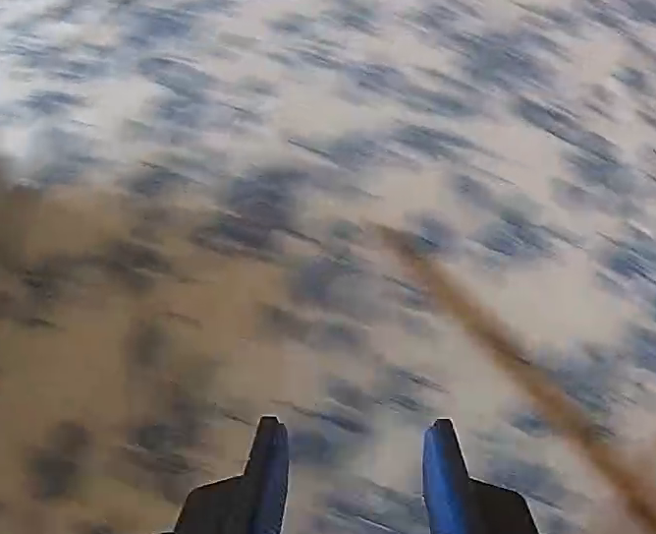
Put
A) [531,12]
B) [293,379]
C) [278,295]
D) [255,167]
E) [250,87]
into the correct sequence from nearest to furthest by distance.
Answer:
[293,379]
[278,295]
[255,167]
[250,87]
[531,12]

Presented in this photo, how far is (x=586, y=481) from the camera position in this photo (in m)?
0.188

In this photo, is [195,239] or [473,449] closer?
[473,449]

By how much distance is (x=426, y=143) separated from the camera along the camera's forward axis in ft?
1.000

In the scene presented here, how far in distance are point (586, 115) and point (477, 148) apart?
8.2 cm

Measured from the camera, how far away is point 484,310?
0.237 metres

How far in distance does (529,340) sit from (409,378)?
52 mm

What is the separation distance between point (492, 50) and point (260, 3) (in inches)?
6.72

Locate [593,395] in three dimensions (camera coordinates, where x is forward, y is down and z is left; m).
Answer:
(0.210, 0.048, -0.101)

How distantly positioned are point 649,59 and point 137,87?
0.349m

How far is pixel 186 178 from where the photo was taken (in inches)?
11.41

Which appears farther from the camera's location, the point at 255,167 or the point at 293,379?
the point at 255,167

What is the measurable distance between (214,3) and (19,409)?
1.076 feet

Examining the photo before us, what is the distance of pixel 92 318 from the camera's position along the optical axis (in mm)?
238

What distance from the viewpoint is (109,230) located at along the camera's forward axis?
0.884 feet

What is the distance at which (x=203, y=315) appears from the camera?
23.8 cm

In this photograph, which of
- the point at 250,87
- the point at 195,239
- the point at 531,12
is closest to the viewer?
the point at 195,239

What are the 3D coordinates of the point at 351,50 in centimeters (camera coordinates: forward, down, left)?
(36.6, -13.7, -1.4)

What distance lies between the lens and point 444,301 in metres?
0.240

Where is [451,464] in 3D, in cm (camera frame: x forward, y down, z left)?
(11.0, 3.8, -2.3)

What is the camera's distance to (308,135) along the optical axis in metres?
0.310

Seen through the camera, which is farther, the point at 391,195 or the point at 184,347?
the point at 391,195

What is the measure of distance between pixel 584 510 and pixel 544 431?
1.31 inches
